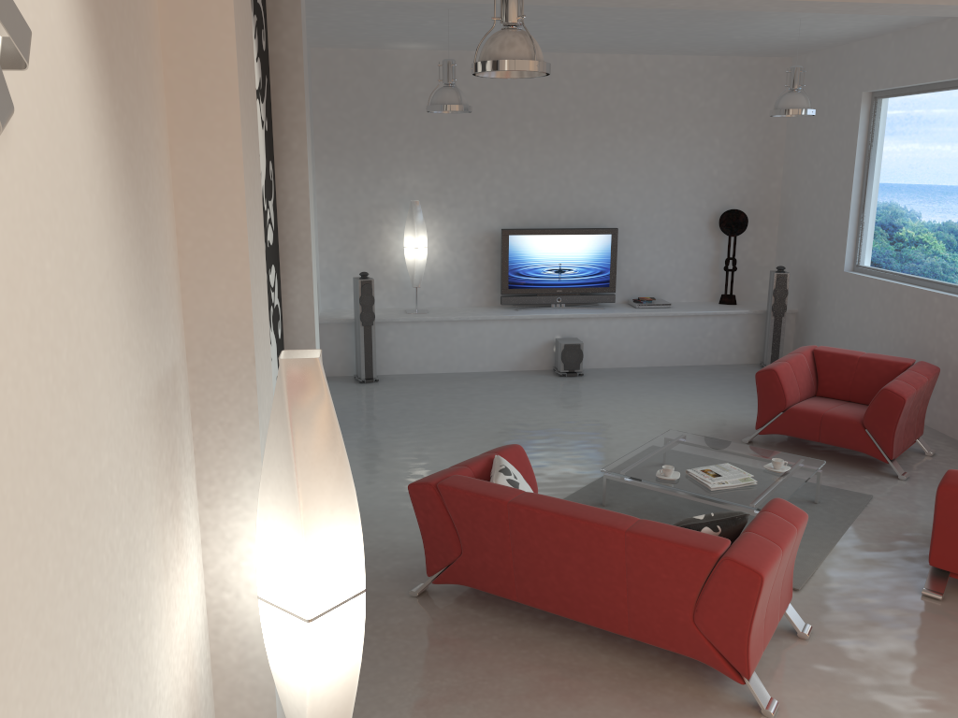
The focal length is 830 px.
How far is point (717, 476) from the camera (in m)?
5.396
